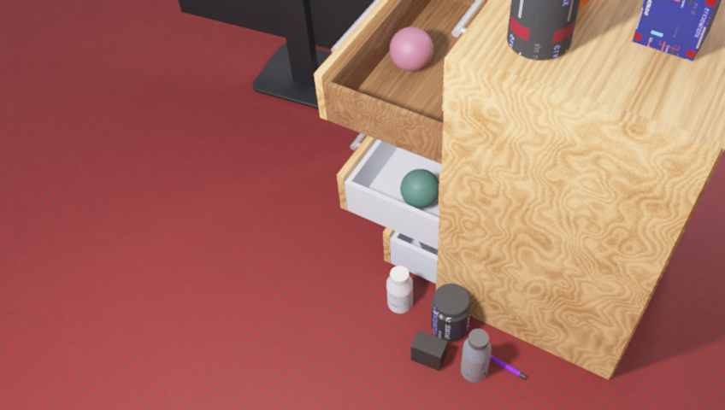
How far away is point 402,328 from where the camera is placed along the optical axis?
4.073 feet

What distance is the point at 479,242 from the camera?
107.8cm

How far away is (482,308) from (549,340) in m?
0.12

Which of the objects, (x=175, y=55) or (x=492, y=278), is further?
(x=175, y=55)

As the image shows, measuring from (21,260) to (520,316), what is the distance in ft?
3.00

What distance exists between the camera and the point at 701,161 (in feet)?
2.50

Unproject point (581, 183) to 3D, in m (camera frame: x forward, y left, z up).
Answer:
(0.878, -0.262, 0.026)

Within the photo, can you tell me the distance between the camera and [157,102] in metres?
1.62

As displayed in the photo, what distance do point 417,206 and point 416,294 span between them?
0.550 feet

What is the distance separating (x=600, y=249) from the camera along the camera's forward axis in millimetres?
948

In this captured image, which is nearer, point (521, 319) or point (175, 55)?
point (521, 319)

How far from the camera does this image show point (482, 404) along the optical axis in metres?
1.15

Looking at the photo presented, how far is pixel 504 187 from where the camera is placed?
3.143ft

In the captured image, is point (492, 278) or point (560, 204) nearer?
point (560, 204)

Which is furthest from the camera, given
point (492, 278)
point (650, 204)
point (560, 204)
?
point (492, 278)

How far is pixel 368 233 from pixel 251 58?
0.57 m

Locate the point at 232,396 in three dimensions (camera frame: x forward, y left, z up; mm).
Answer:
(1182, 210, -309)

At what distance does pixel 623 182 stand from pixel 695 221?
59.2 centimetres

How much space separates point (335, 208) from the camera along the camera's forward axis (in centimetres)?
140.7

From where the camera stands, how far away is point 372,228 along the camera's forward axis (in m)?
1.37

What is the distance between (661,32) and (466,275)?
489 mm

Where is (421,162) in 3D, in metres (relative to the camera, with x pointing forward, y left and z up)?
(1.307, -0.104, 0.075)

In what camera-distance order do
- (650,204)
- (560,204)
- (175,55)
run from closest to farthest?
(650,204) → (560,204) → (175,55)
